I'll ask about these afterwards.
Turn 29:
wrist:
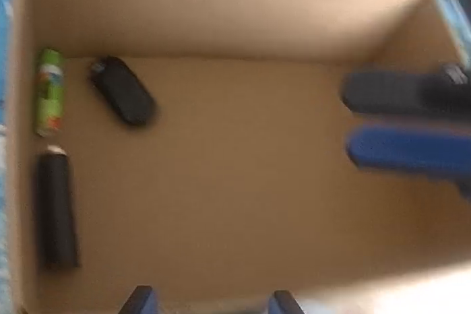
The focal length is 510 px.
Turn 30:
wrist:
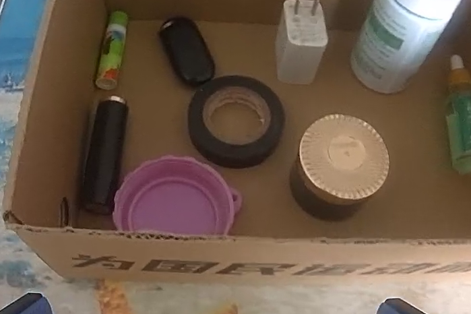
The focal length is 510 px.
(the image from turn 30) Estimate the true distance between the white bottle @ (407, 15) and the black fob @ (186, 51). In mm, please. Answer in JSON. {"answer_mm": 155}
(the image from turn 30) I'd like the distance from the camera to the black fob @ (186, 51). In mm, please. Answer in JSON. {"answer_mm": 353}
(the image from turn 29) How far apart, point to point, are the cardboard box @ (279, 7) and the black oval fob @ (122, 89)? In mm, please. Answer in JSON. {"answer_mm": 128}
